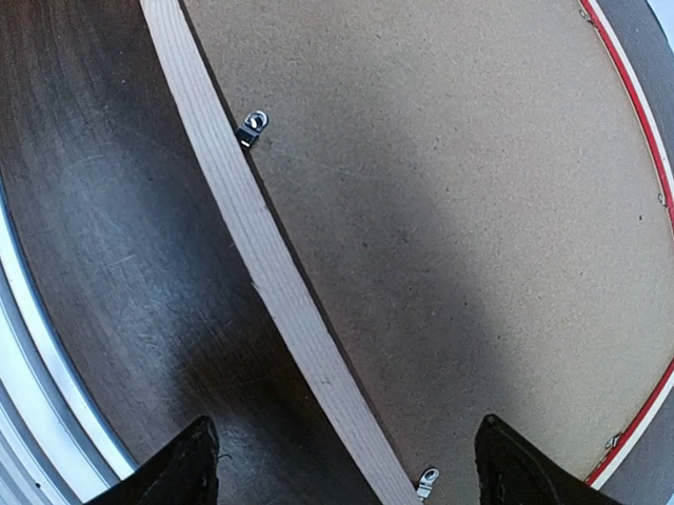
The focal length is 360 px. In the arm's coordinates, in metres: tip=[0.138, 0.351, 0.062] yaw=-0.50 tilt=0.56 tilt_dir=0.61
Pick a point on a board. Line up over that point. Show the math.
Board: at (443, 231)
Spot straight below the gripper: (323, 405)
Offset right in the image ~ 0.055 m
Offset up in the image ~ 0.066 m
Image right, in the arm's axes = (cos(yaw), sin(yaw)) = (cos(-0.50), sin(-0.50)) = (0.878, -0.479)
Image up, in the arm's axes = (-sin(yaw), cos(yaw)) = (0.479, 0.878)
Move = offset right * image right + offset up * image up = 0.055 * (0.878, -0.479) + 0.066 * (0.479, 0.878) = (0.080, 0.032) m
Target = tip + move = (0.138, 0.351) + (0.080, 0.032) = (0.218, 0.383) m
Length of the move = sqrt(0.080**2 + 0.032**2) = 0.086 m
Lined up already (within 0.02 m)? 0.086 >= 0.02, so no
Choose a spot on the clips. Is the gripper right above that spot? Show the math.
Clips: at (253, 126)
Spot straight below the gripper: (323, 405)
Offset right in the image ~ -0.026 m
Offset up in the image ~ 0.106 m
Image right, in the arm's axes = (cos(yaw), sin(yaw)) = (cos(-0.50), sin(-0.50)) = (0.878, -0.479)
Image up, in the arm's axes = (-sin(yaw), cos(yaw)) = (0.479, 0.878)
Move = offset right * image right + offset up * image up = -0.026 * (0.878, -0.479) + 0.106 * (0.479, 0.878) = (0.028, 0.106) m
Target = tip + move = (0.138, 0.351) + (0.028, 0.106) = (0.166, 0.457) m
Length of the move = sqrt(0.028**2 + 0.106**2) = 0.110 m
Lined up (within 0.02 m)? 0.110 >= 0.02, so no
